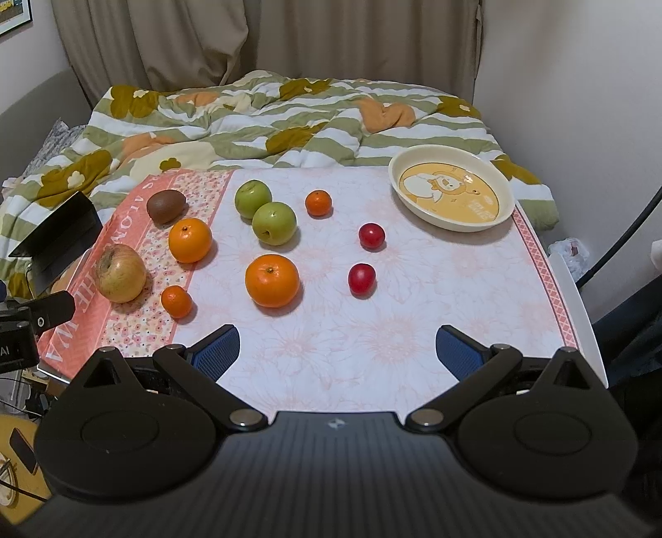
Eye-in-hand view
point (x=107, y=452) / point (x=197, y=204) distance (centimetres) = 46
point (x=348, y=250) distance to camera (centimetres) = 38
real distance point (x=348, y=250) to point (x=467, y=361) (centimetres) = 28
farther item, point (x=197, y=204) vs point (x=450, y=44) = point (x=450, y=44)
point (x=107, y=452) z distance from camera (centimetres) = 4
